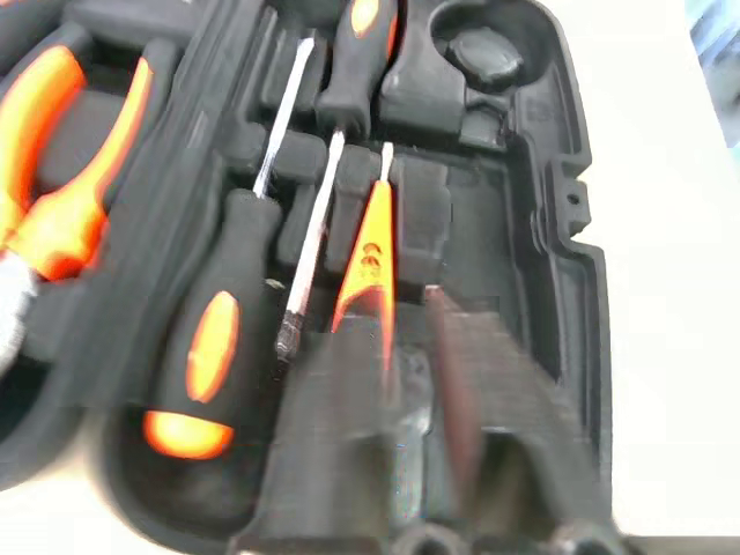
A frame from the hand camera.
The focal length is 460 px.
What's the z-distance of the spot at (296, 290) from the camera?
About 14 centimetres.
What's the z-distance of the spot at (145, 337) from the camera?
About 12 centimetres.
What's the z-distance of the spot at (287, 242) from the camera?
About 15 centimetres.
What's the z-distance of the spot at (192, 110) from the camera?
About 16 centimetres.
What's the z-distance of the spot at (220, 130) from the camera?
About 16 centimetres.
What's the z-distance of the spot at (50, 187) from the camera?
About 15 centimetres.
